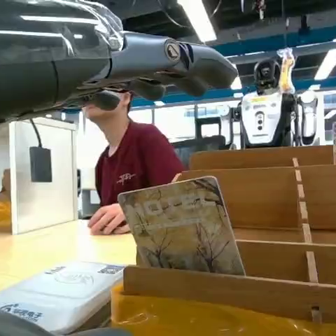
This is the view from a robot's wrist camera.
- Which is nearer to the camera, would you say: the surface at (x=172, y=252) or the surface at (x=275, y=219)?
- The surface at (x=172, y=252).
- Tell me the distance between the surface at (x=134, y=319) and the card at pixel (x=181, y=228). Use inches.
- 2.0 inches.
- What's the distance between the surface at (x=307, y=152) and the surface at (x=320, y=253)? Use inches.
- 5.1 inches.
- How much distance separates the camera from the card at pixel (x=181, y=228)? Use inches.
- 5.9 inches.
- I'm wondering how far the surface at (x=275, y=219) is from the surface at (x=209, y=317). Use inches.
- 4.8 inches.
